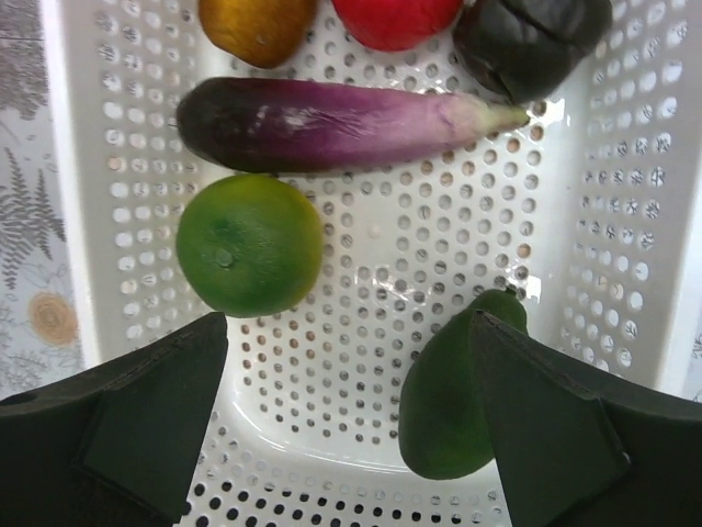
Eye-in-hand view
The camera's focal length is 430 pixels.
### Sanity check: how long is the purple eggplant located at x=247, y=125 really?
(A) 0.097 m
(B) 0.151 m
(B) 0.151 m

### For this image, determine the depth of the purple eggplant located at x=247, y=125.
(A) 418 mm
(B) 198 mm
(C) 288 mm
(B) 198 mm

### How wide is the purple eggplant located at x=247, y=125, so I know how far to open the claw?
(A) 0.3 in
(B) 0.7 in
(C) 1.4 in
(C) 1.4 in

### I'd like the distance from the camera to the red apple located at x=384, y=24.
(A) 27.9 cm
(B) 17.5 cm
(B) 17.5 cm

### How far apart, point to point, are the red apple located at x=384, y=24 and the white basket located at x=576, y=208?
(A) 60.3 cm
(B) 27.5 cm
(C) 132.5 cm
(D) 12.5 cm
(D) 12.5 cm

